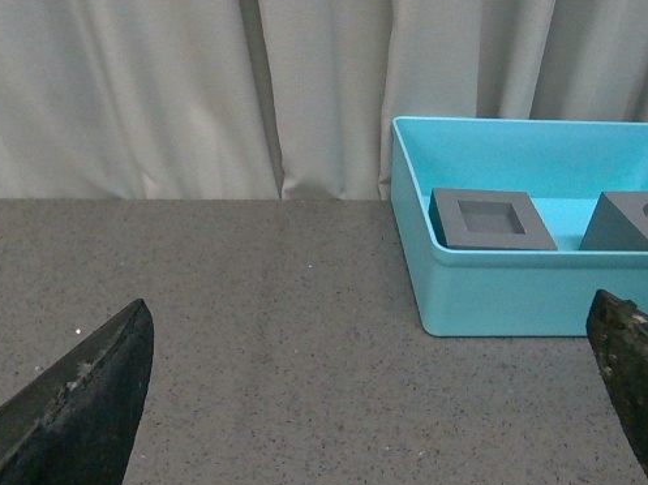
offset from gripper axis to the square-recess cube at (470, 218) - 13.3 centimeters right and 17.3 centimeters down.
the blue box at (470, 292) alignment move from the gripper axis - 11.4 centimeters right and 19.2 centimeters down.
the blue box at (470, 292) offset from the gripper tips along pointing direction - 24.8 centimeters.
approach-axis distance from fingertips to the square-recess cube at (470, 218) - 33.3 centimeters.
